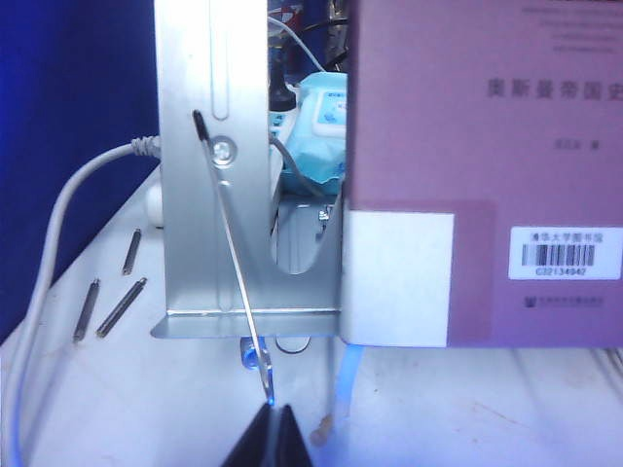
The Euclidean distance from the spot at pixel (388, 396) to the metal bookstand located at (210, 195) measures 14.2 centimeters.
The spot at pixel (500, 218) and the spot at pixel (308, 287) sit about 7.1 centimeters from each other.
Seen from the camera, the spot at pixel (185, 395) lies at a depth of 22.6 centimeters.
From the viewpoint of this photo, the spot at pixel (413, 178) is 13.4 centimeters away.
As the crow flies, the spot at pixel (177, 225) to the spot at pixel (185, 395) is 11.3 centimeters.
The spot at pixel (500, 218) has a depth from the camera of 13.8 centimeters.
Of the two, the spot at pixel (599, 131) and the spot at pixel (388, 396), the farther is the spot at pixel (388, 396).
